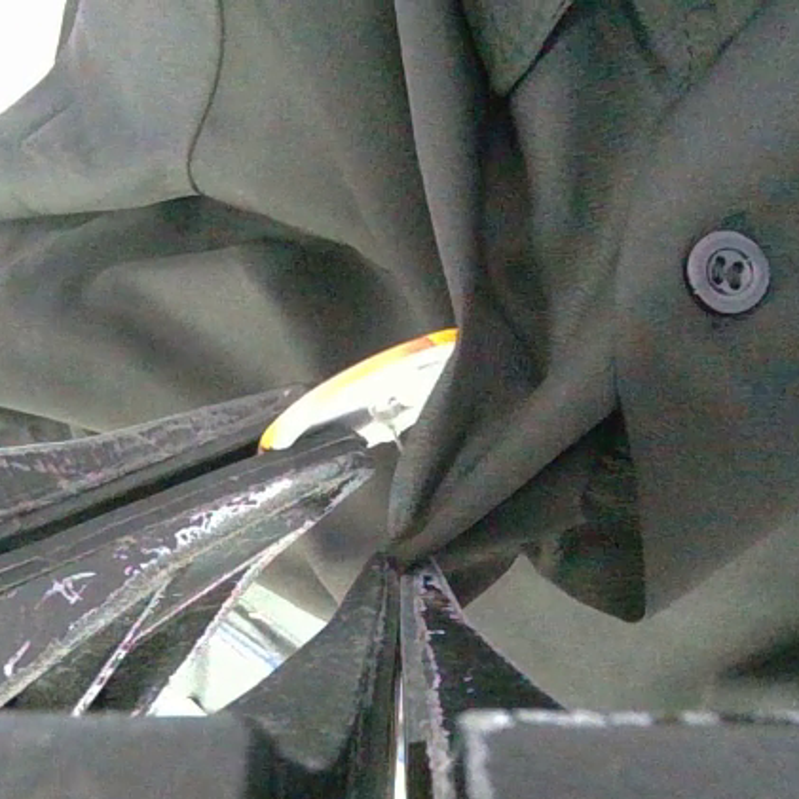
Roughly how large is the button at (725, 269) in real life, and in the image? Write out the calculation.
Real span ≈ 1.3 cm
Endpoints: (706, 235), (748, 309)
Apparent span = sqrt((748 - 706)^2 + (309 - 235)^2) = 85 px
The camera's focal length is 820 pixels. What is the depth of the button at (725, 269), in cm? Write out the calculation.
Distance = focal length * real span / apparent span = 820 * 1.3 / 85 = 12.5 cm
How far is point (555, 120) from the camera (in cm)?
15.0
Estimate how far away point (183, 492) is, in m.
0.122
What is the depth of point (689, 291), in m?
0.121
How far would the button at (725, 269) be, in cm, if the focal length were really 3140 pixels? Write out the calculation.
Distance = focal length * real span / apparent span = 3140 * 1.3 / 85 = 48.0 cm
